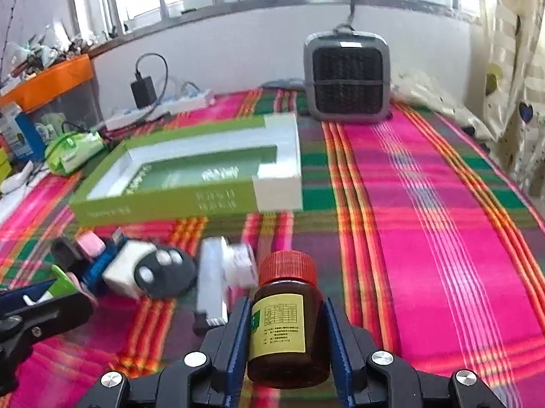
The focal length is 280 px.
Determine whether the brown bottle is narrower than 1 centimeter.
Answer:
No
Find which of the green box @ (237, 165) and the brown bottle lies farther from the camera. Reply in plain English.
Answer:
Given the green box @ (237, 165) and the brown bottle, the farther one from the lens is the green box.
